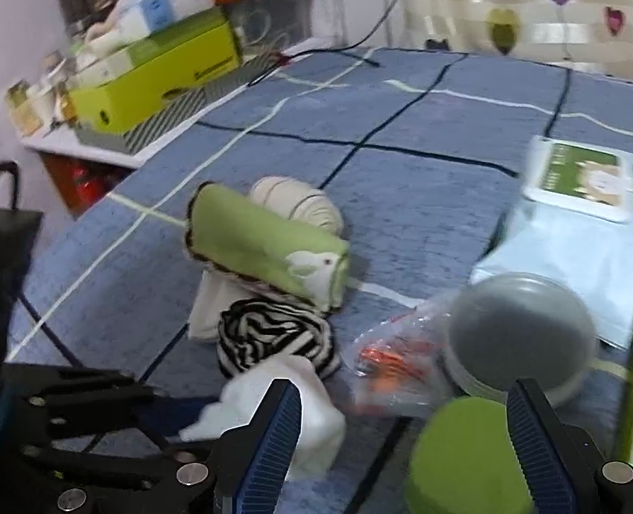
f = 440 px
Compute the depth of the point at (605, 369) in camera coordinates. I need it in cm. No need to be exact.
20 centimetres
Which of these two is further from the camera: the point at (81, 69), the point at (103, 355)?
The point at (81, 69)
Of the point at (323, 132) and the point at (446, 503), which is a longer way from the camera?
The point at (323, 132)
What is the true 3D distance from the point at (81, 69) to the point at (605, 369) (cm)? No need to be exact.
80 centimetres
